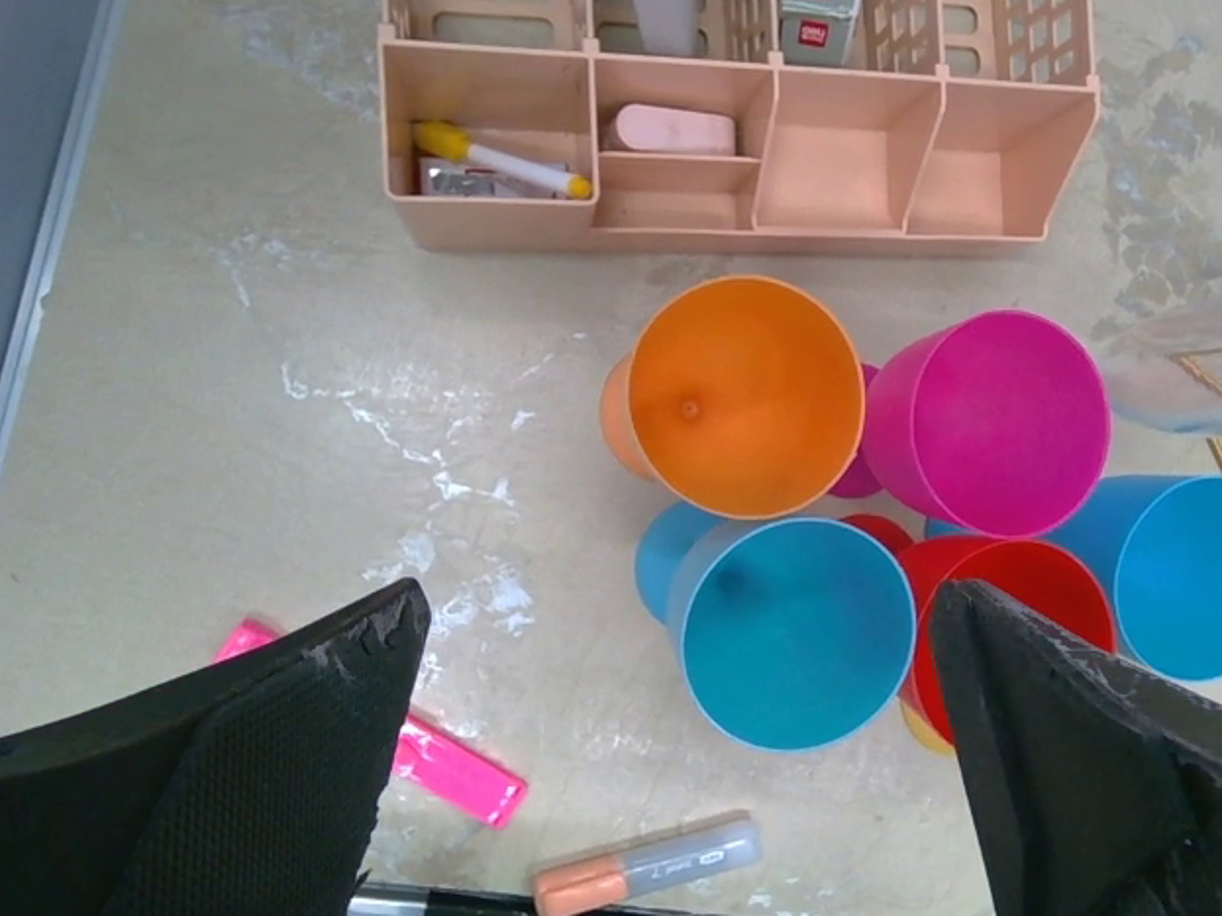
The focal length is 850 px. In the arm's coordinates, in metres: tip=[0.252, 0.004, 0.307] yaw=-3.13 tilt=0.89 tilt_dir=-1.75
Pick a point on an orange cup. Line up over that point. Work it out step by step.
Orange cup: pixel (736, 387)
Spot straight below the gripper: (585, 523)
Gap right in the picture ~ 0.061 m
Gap up in the picture ~ 0.063 m
Picture right, in the arm's axes = (cos(yaw), sin(yaw)) = (cos(-3.13), sin(-3.13)) = (-1.000, -0.012)
Picture up, in the arm's axes = (-sin(yaw), cos(yaw)) = (0.012, -1.000)
Move = gap right * picture right + gap up * picture up = 0.061 * (-1.000, -0.012) + 0.063 * (0.012, -1.000) = (-0.060, -0.064) m
New position = tip + move = (0.252, 0.004) + (-0.060, -0.064) = (0.192, -0.060) m
Distance to move = sqrt((-0.060)**2 + (-0.064)**2) = 0.088 m
Lined up before the move (within 0.02 m)? 0.088 >= 0.02, so no
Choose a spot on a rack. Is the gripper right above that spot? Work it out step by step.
Rack: pixel (909, 150)
Spot straight below the gripper: (585, 523)
Gap right in the picture ~ 0.152 m
Gap up in the picture ~ 0.187 m
Picture right, in the arm's axes = (cos(yaw), sin(yaw)) = (cos(-3.13), sin(-3.13)) = (-1.000, -0.012)
Picture up, in the arm's axes = (-sin(yaw), cos(yaw)) = (0.012, -1.000)
Move = gap right * picture right + gap up * picture up = 0.152 * (-1.000, -0.012) + 0.187 * (0.012, -1.000) = (-0.150, -0.189) m
New position = tip + move = (0.252, 0.004) + (-0.150, -0.189) = (0.102, -0.185) m
Distance to move = sqrt((-0.150)**2 + (-0.189)**2) = 0.241 m
Lined up (within 0.02 m)? 0.241 >= 0.02, so no
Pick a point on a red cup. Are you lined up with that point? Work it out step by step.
Red cup: pixel (1024, 567)
Spot straight below the gripper: (585, 523)
Gap right in the picture ~ 0.161 m
Gap up in the picture ~ -0.012 m
Picture right, in the arm's axes = (cos(yaw), sin(yaw)) = (cos(-3.13), sin(-3.13)) = (-1.000, -0.012)
Picture up, in the arm's axes = (-sin(yaw), cos(yaw)) = (0.012, -1.000)
Move = gap right * picture right + gap up * picture up = 0.161 * (-1.000, -0.012) + (-0.012) * (0.012, -1.000) = (-0.161, 0.010) m
New position = tip + move = (0.252, 0.004) + (-0.161, 0.010) = (0.091, 0.014) m
Distance to move = sqrt((-0.161)**2 + 0.010**2) = 0.161 m
Lined up (within 0.02 m)? 0.161 >= 0.02, so no
